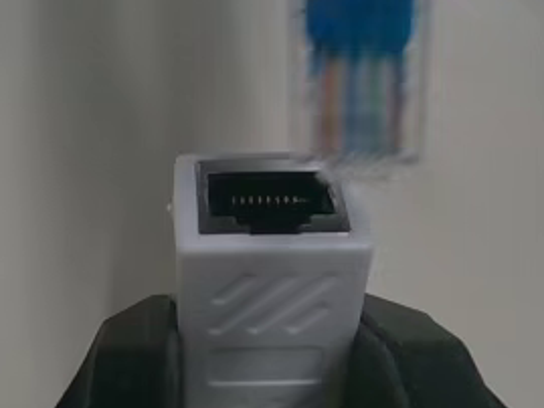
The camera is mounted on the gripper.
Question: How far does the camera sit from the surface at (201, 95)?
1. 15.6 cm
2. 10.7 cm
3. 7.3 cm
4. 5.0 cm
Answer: 1. 15.6 cm

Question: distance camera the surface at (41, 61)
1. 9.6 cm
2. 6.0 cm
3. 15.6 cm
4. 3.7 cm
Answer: 3. 15.6 cm

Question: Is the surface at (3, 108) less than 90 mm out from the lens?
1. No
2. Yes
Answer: 1. No

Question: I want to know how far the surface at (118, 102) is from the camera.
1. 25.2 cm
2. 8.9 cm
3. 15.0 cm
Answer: 3. 15.0 cm

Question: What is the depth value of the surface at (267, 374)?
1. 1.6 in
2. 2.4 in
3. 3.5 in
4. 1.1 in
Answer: 3. 3.5 in

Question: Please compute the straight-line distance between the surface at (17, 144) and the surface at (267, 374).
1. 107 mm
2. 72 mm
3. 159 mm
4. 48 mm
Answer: 2. 72 mm

